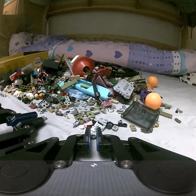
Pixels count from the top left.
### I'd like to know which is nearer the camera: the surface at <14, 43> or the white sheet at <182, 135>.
The white sheet at <182, 135>.

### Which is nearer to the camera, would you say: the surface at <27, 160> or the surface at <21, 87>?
The surface at <27, 160>.

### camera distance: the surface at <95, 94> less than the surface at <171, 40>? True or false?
True.

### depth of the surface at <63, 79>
320 mm.

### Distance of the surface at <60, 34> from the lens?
1417 mm.

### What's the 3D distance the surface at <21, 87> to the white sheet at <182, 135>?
426 mm.

